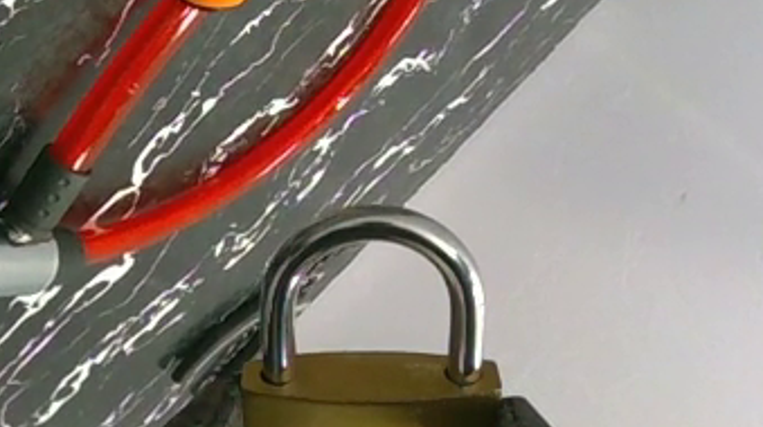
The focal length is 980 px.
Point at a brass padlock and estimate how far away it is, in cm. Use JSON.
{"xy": [370, 423], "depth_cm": 13.7}
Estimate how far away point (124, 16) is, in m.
0.287
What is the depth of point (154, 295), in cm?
47.3
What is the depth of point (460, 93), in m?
0.639
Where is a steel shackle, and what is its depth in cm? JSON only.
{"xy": [363, 223], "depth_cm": 13.3}
